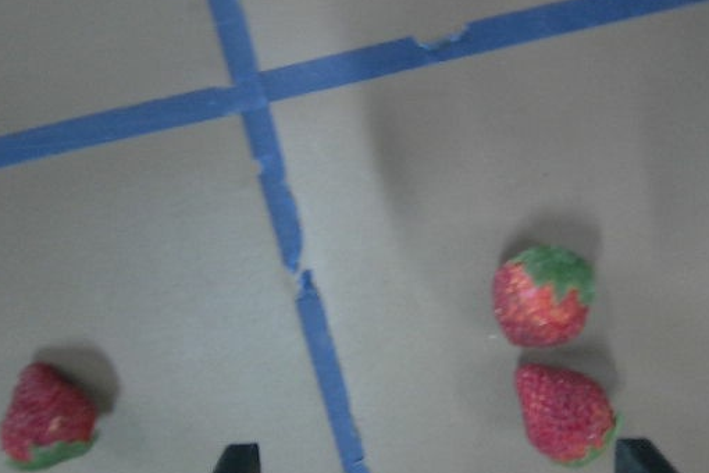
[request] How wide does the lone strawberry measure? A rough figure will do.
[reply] 31 millimetres
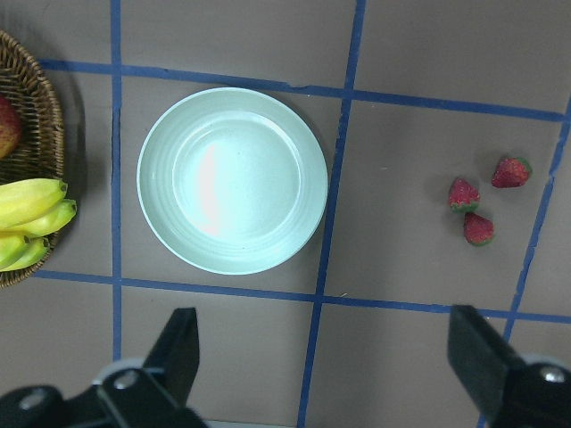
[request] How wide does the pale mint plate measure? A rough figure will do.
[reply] 196 millimetres
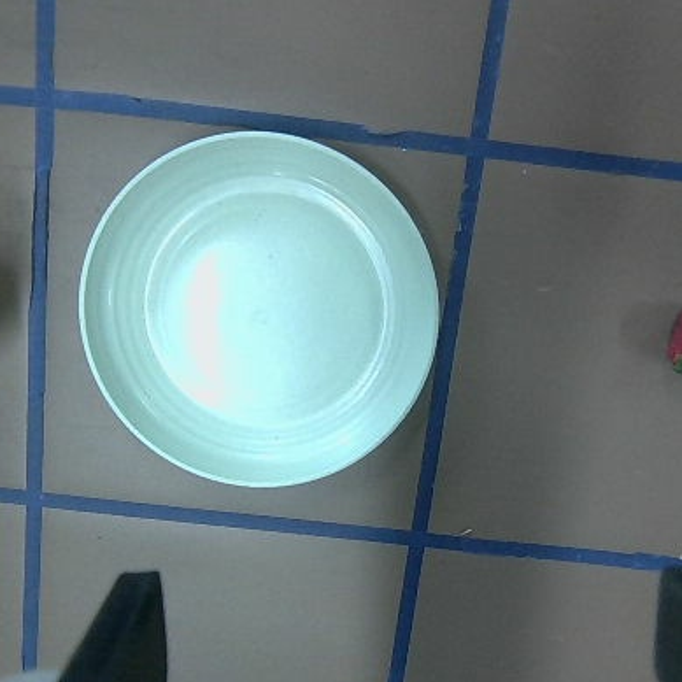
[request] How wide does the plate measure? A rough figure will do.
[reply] 197 millimetres
